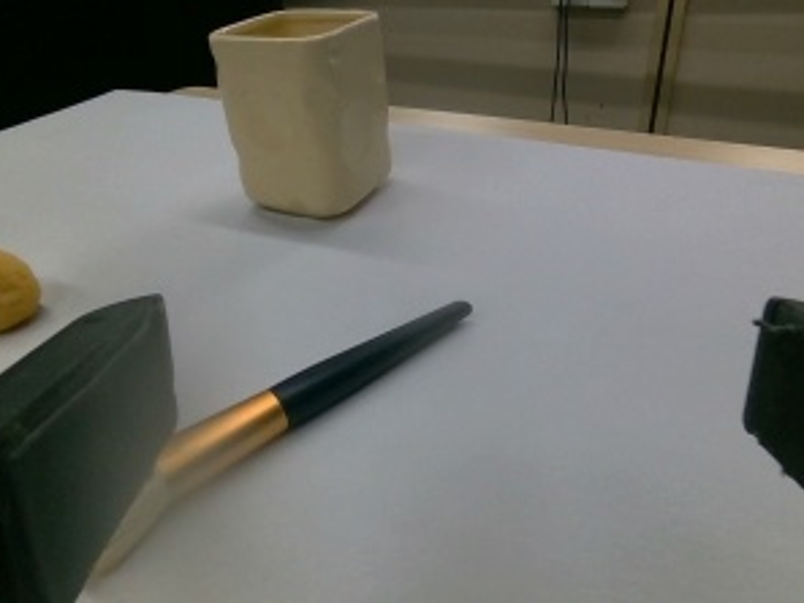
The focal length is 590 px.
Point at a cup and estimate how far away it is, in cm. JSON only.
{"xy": [297, 55], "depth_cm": 30.8}
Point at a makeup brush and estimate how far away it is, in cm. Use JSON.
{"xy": [207, 446], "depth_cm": 20.4}
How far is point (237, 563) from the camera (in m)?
0.181
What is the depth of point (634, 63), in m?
1.378
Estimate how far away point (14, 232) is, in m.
0.387
